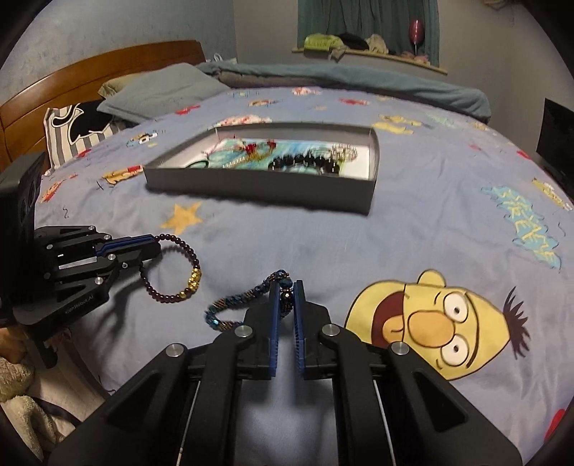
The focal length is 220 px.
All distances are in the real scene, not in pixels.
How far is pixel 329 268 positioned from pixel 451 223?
0.133 m

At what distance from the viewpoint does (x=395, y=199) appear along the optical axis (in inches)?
7.87

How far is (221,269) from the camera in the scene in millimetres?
168

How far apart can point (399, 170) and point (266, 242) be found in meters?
0.205

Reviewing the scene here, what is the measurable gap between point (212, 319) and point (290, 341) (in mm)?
55

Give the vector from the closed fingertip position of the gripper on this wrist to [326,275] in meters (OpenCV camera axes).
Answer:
(0.027, -0.008, 0.018)

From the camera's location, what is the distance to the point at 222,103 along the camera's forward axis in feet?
2.502

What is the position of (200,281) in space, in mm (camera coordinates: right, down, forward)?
(-67, 37, 164)

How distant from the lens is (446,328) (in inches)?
4.18

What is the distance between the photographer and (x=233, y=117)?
1.817ft

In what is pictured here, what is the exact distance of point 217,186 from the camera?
0.736 ft

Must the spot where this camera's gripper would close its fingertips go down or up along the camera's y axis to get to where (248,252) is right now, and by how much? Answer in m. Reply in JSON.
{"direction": "up", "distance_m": 0.022}

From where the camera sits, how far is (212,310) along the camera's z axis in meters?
0.143

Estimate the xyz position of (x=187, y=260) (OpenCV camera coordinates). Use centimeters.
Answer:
(-8.4, 2.3, 17.9)

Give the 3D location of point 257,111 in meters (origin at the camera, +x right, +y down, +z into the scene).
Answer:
(-0.082, -0.378, 0.599)

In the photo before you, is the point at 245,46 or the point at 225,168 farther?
the point at 245,46

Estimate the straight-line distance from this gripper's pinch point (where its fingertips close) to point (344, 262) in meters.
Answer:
0.049

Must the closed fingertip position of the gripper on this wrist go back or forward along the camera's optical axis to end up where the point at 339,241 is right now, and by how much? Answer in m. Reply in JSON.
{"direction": "forward", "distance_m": 0.035}

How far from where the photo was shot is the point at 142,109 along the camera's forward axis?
673mm

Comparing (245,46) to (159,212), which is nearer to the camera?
(159,212)

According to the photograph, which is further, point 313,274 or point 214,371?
point 313,274

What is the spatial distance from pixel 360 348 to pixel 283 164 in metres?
0.245

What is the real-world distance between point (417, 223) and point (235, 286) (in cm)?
16.2

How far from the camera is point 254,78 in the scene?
107.0cm

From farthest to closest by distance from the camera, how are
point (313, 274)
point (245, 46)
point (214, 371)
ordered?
point (245, 46)
point (313, 274)
point (214, 371)

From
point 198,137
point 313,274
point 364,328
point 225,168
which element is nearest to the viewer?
point 364,328

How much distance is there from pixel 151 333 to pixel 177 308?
0.099 feet
